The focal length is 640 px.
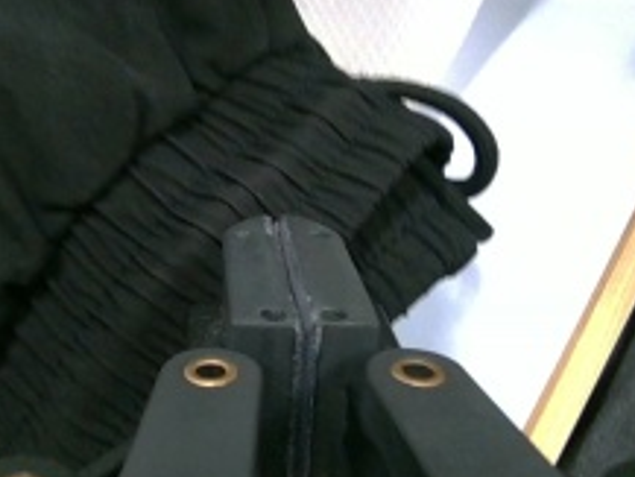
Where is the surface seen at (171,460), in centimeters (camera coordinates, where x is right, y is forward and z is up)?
(-1.4, 5.9, -2.1)

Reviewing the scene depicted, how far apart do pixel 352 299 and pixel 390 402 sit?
0.023m

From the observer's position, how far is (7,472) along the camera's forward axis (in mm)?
56

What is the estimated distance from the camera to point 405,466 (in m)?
0.065

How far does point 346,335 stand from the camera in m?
0.085

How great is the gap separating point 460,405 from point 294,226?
0.068 meters

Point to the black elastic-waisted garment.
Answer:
(30,159)

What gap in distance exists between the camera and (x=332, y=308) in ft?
0.289

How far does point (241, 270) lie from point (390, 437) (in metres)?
0.041

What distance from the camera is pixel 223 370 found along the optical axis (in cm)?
7.5

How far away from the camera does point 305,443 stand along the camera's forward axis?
0.087 m

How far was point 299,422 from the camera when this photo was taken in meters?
0.087

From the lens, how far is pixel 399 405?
70mm

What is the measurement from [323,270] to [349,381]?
21mm

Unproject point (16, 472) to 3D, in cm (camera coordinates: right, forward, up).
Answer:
(-2.8, 5.6, -2.2)
